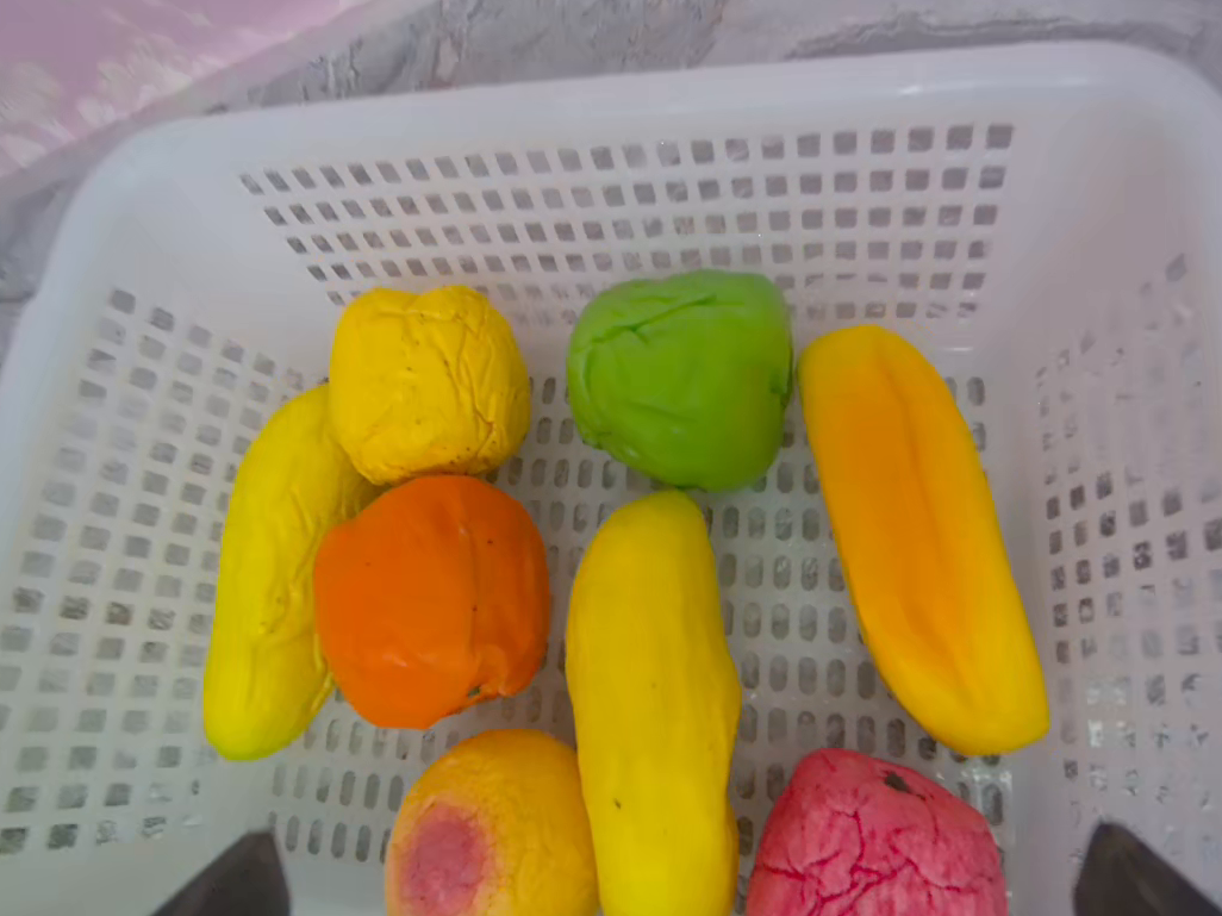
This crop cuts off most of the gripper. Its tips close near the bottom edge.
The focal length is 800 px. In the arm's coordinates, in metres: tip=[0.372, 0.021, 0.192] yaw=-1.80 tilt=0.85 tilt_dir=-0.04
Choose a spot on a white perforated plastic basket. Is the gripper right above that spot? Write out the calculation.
White perforated plastic basket: at (640, 89)
Where the gripper would land: (768, 797)
Gap right in the picture ≈ -0.024 m
Gap up in the picture ≈ 0.177 m
Picture right, in the arm's axes = (cos(yaw), sin(yaw)) = (cos(-1.80), sin(-1.80)) = (-0.227, -0.974)
Picture up, in the arm's axes = (-sin(yaw), cos(yaw)) = (0.974, -0.227)
Move = gap right · picture right + gap up · picture up = -0.024 · (-0.227, -0.974) + 0.177 · (0.974, -0.227) = (0.178, -0.017) m
New position = tip + move = (0.372, 0.021) + (0.178, -0.017) = (0.550, 0.004) m
Length of the move = √(0.178² + (-0.017)²) = 0.179 m
Lined up (within 0.02 m)? 0.179 ≥ 0.02, so no
